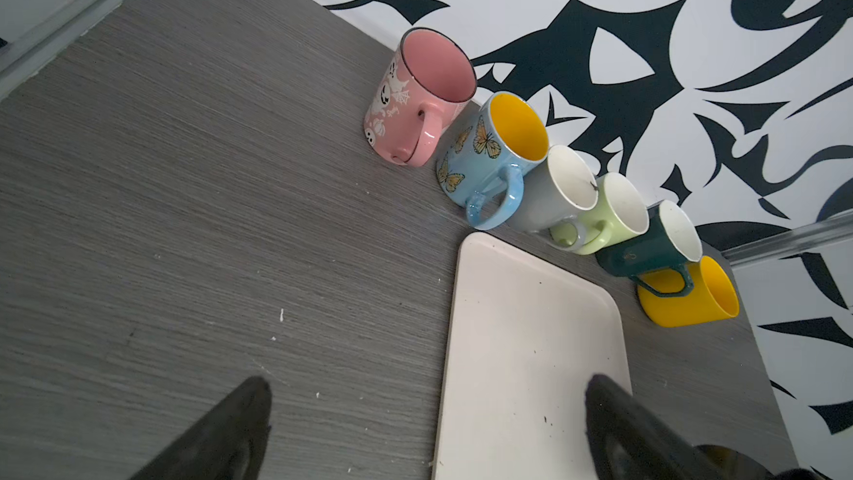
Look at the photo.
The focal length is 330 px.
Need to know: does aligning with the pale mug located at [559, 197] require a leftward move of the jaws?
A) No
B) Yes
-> A)
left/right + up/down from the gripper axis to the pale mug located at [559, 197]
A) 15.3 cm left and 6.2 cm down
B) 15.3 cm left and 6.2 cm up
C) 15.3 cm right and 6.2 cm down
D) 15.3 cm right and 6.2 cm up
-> C)
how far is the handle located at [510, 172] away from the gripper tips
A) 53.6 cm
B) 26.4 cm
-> B)
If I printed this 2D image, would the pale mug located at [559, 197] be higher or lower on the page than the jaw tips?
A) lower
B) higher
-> B)
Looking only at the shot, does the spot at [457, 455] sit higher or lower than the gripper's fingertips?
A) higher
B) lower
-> B)
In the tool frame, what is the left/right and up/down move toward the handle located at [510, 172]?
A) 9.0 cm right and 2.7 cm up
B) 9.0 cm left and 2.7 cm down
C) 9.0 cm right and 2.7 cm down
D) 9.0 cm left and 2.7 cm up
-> C)
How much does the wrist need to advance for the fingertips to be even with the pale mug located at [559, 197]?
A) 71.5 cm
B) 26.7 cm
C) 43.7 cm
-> B)
